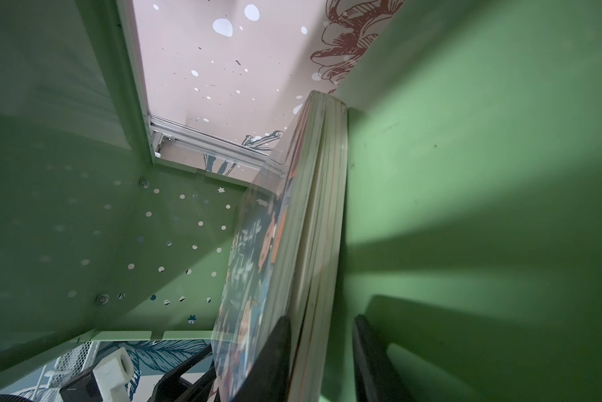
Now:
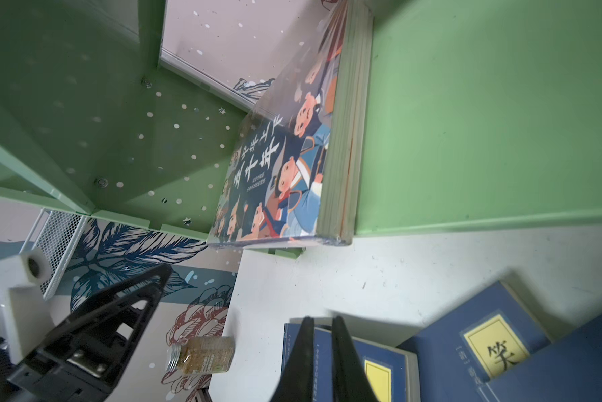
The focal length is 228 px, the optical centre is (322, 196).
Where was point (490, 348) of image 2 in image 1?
out of view
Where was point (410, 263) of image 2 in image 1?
hidden
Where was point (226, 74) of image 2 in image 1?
[233, 134]
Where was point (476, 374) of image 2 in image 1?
out of view
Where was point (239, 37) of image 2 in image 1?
[239, 101]
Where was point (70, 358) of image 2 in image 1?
out of view
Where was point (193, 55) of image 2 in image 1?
[201, 123]
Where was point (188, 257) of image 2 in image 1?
hidden
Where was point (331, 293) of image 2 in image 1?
hidden
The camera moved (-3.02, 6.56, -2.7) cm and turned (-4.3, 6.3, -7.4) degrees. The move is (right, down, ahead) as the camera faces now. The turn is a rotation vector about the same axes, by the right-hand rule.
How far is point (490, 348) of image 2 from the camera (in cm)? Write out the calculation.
Same point in image 1: out of view, so can't triangulate
Depth ≈ 15.4 cm
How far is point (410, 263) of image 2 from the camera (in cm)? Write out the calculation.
Same point in image 1: hidden, so can't triangulate
Depth ≈ 23.1 cm
